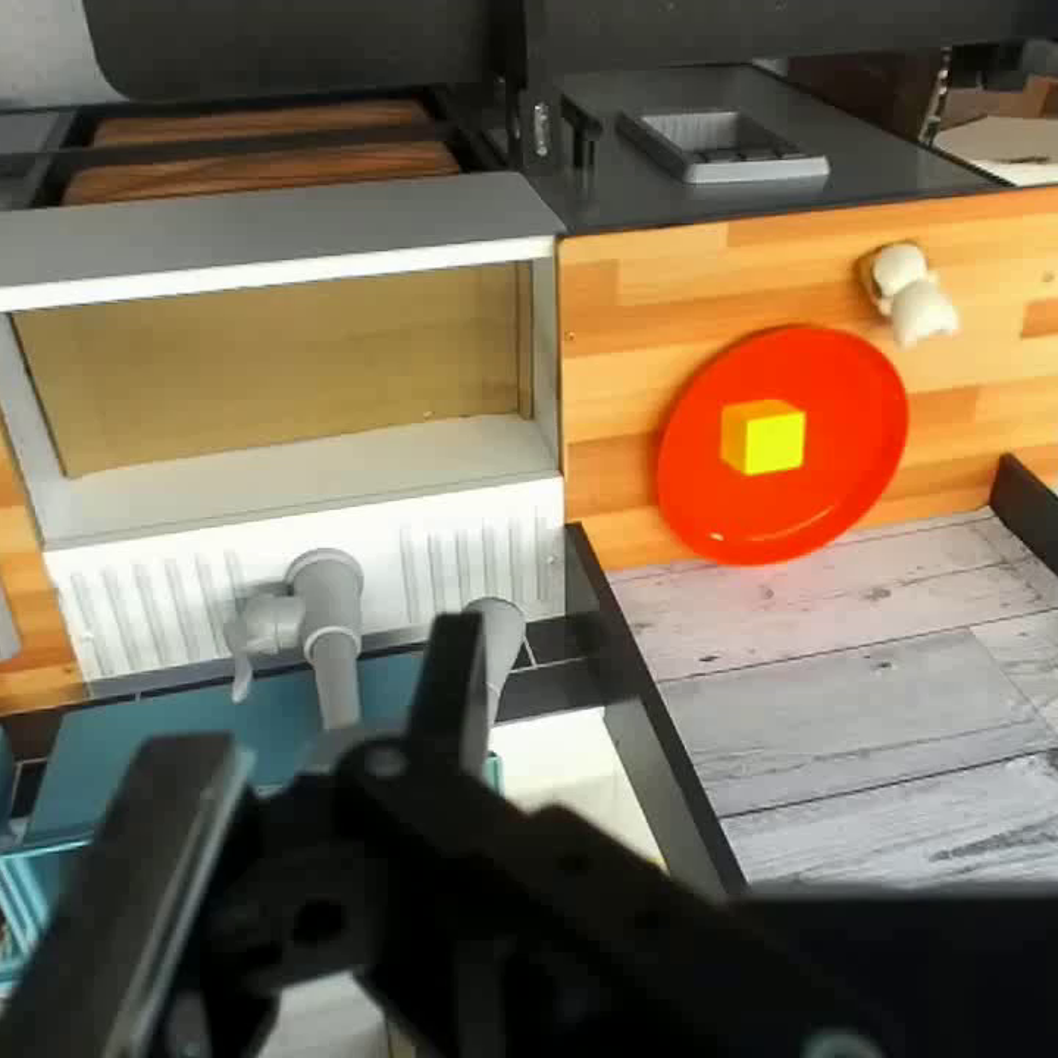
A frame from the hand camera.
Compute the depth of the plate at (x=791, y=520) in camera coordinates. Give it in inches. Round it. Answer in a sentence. Measured from the camera, the plate at (x=791, y=520) is 32 inches away.
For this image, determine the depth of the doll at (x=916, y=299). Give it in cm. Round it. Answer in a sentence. From where the picture was taken, the doll at (x=916, y=299) is about 72 centimeters away.
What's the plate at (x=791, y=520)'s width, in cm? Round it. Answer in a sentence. Measured across, the plate at (x=791, y=520) comes to 19 centimeters.
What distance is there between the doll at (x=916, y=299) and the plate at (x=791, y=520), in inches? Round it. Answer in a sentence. distance from the doll at (x=916, y=299) to the plate at (x=791, y=520) is roughly 7 inches
